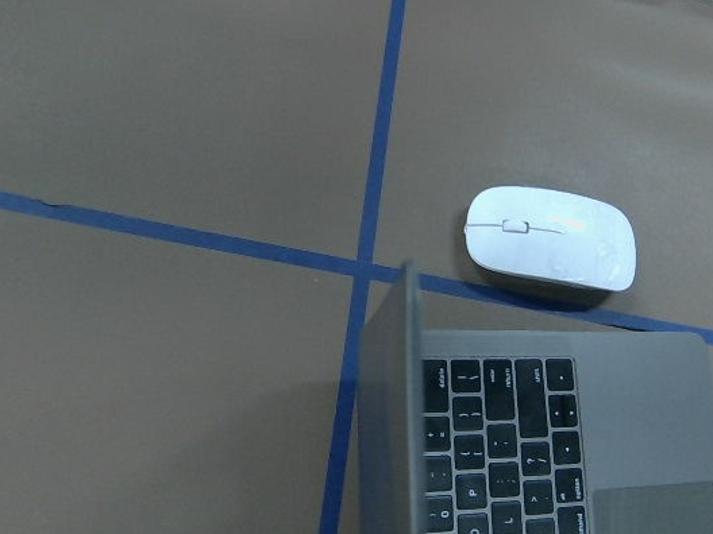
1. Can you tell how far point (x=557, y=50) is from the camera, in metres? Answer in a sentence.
The picture puts point (x=557, y=50) at a depth of 0.439 m.
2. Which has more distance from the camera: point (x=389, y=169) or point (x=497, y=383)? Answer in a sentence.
Of point (x=497, y=383) and point (x=389, y=169), the one sitting further away is point (x=389, y=169).
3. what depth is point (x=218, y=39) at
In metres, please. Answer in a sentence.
The camera sees point (x=218, y=39) at a depth of 0.391 m.
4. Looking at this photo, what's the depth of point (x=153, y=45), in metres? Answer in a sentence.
The distance between the camera and point (x=153, y=45) comes out to 0.382 m.
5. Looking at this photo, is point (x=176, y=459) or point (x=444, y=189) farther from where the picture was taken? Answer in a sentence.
Of point (x=176, y=459) and point (x=444, y=189), the one farther from the camera is point (x=444, y=189).
